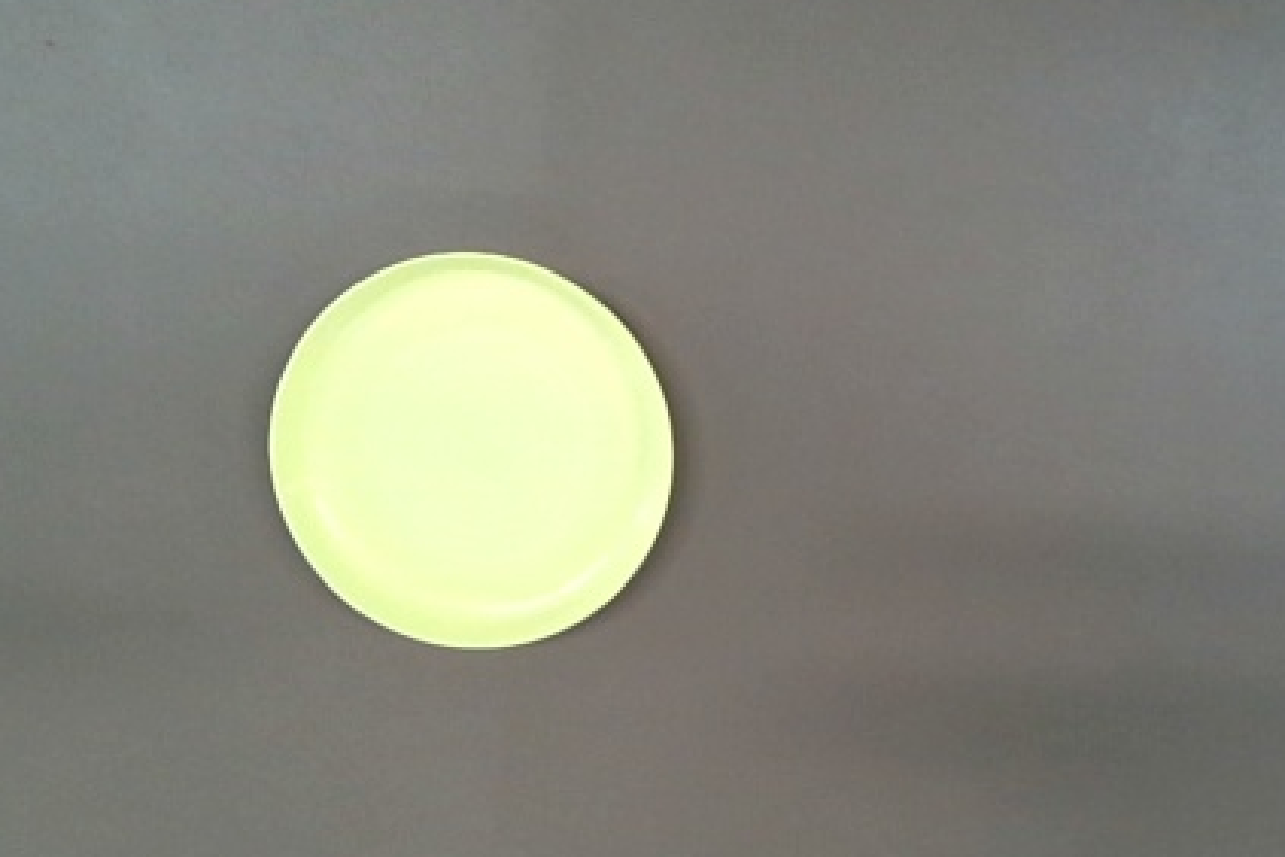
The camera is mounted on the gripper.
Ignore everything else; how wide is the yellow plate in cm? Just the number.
18.5
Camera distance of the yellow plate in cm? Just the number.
55.2
